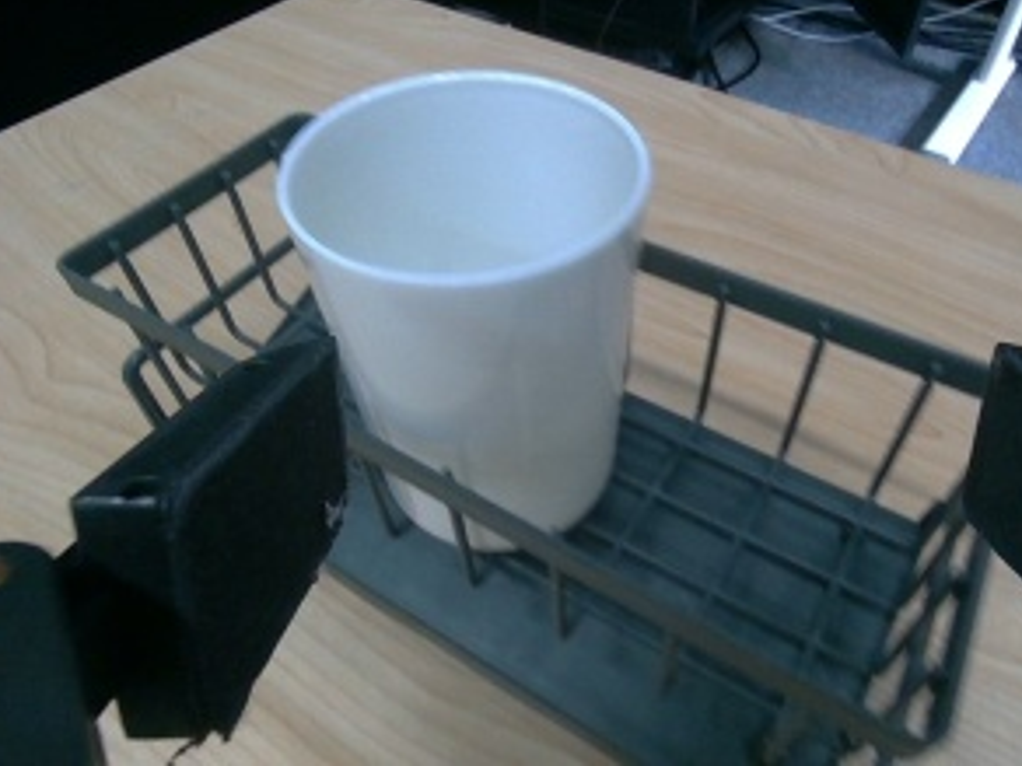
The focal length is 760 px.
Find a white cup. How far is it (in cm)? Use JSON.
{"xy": [463, 180], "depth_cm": 19.1}
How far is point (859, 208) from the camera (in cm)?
38.6
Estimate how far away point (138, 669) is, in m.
0.063
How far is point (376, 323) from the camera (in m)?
0.142
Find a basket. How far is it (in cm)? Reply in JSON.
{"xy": [754, 669], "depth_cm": 13.4}
